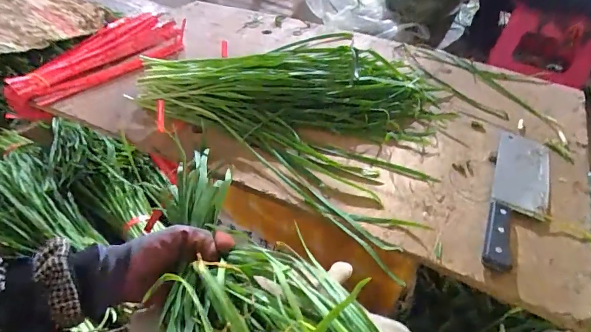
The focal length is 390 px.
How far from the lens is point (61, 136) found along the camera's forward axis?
3.283 feet

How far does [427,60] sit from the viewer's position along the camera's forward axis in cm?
78.6

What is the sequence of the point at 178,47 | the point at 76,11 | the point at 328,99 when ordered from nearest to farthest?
1. the point at 328,99
2. the point at 178,47
3. the point at 76,11

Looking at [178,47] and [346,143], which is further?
[178,47]

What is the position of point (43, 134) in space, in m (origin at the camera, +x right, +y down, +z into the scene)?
(-0.715, -0.089, 1.115)

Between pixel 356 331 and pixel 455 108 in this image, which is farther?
pixel 455 108

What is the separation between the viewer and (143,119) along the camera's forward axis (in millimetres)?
620

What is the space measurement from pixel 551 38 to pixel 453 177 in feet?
3.664

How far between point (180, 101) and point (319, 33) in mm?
394

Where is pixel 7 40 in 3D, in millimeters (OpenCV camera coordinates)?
(-821, -359, 1114)

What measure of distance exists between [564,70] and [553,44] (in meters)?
0.156

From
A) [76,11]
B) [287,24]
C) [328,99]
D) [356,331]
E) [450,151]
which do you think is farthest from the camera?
[76,11]

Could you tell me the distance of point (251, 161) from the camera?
551mm

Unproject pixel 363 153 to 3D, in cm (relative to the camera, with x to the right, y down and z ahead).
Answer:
(10.2, -1.9, 57.5)

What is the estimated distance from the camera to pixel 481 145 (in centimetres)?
58.0

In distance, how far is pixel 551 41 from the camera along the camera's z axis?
1.321m

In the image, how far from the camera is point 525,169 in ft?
1.814

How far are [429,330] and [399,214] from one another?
0.284 metres

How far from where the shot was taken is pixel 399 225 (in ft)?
1.562

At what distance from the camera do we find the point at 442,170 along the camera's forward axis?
0.539m

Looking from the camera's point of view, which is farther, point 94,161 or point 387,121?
point 94,161

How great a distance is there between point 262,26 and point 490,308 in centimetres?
73.2

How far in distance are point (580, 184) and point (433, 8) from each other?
1.589 metres
